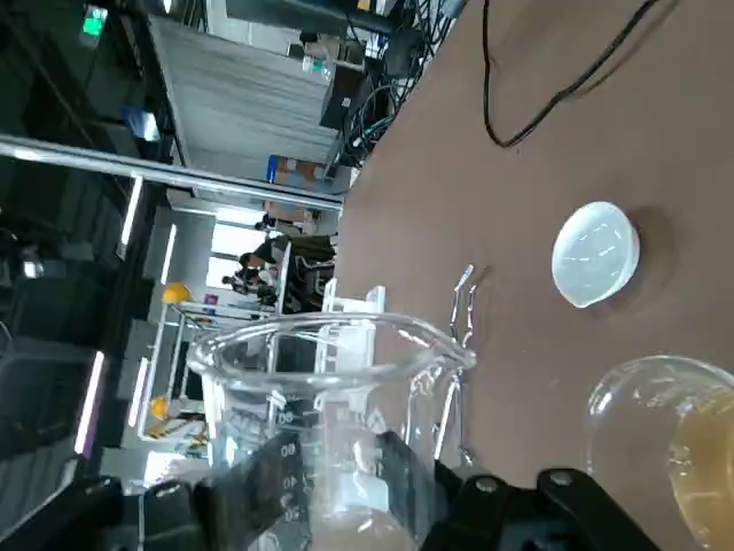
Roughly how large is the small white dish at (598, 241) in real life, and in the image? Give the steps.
True span: about 6.3 cm
Opposite edges: (558, 290), (627, 221)
Span in the image = sqrt((627 - 558)^2 + (290 - 221)^2) = 98 px
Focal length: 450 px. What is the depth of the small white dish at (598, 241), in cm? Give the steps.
Depth = focal length * true span / span in the image = 450 * 6.3 / 98 = 28.9 cm
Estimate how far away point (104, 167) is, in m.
1.19
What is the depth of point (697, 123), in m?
0.25
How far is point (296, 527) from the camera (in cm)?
9.7
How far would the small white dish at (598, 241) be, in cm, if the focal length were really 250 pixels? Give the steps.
Depth = focal length * true span / span in the image = 250 * 6.3 / 98 = 16.1 cm
